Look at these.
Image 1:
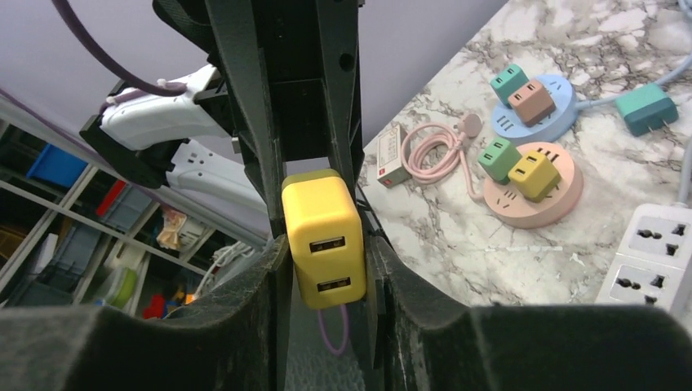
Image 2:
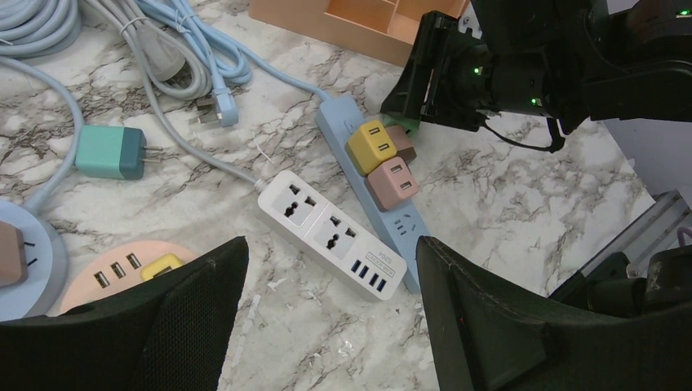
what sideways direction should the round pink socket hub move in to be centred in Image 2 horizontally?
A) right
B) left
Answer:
A
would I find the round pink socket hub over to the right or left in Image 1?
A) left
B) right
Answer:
B
